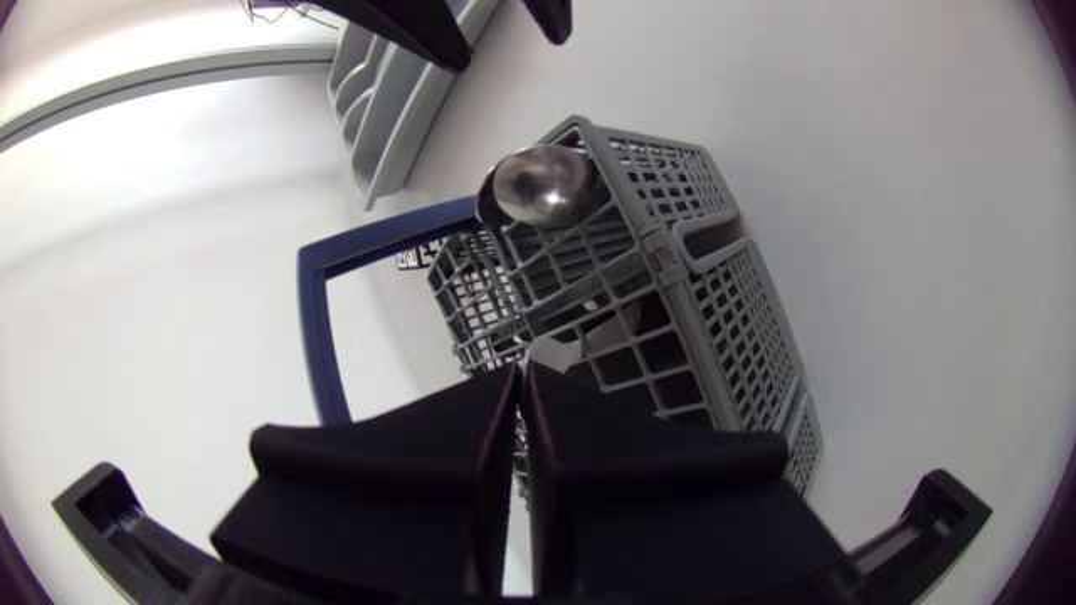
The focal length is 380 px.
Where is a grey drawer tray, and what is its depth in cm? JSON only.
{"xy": [379, 84], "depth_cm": 39.0}
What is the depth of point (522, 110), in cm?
30.6
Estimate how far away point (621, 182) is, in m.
0.117
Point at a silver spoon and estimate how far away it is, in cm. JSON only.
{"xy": [535, 182], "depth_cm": 12.0}
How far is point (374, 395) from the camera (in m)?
0.606
